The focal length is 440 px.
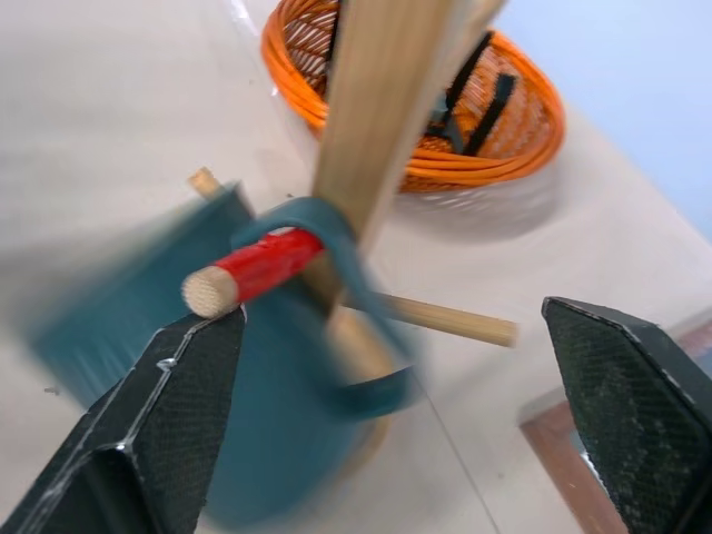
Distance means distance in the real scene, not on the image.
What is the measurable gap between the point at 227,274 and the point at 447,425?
0.675 feet

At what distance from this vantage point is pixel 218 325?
84 mm

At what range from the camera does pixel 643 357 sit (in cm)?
6.7

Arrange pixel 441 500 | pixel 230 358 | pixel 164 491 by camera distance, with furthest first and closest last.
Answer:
pixel 441 500 → pixel 230 358 → pixel 164 491

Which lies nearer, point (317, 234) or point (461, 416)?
point (317, 234)

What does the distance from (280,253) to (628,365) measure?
0.075m

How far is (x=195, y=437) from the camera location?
0.236 ft

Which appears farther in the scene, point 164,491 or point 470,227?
point 470,227

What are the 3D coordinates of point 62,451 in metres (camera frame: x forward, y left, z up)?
(0.057, 0.038, -0.024)

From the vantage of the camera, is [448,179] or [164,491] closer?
[164,491]

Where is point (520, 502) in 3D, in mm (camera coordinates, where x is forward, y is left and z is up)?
(239, -93, -130)

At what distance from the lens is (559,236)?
0.364 metres

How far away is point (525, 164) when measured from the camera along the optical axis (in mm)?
323

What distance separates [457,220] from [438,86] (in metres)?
0.248

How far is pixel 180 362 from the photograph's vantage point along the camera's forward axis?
6.8 cm

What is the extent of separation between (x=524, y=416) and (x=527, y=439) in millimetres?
14

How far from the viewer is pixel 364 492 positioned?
225 mm

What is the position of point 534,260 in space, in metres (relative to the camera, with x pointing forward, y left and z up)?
(0.342, -0.144, 0.004)

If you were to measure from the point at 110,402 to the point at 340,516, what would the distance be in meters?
0.190

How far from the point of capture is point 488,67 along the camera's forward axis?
1.325 ft

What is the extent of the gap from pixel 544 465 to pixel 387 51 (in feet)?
0.812

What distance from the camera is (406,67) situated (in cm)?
10.1

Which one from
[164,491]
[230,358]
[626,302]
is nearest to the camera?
[164,491]
